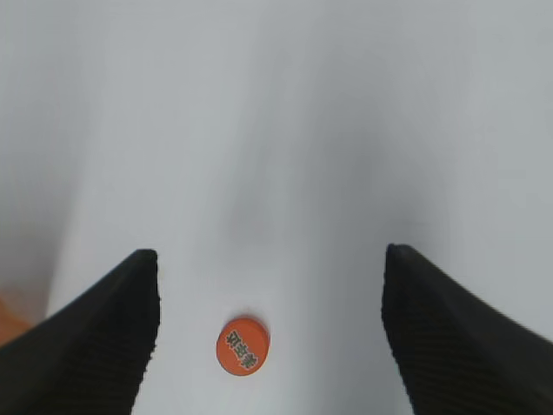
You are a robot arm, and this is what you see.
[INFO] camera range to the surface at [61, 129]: 268 mm
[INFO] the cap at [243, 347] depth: 244 mm
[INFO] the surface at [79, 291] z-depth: 260 mm
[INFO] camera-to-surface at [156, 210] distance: 263 mm
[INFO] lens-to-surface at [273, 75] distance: 267 mm
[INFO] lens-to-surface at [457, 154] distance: 260 mm
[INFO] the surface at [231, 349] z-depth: 244 mm
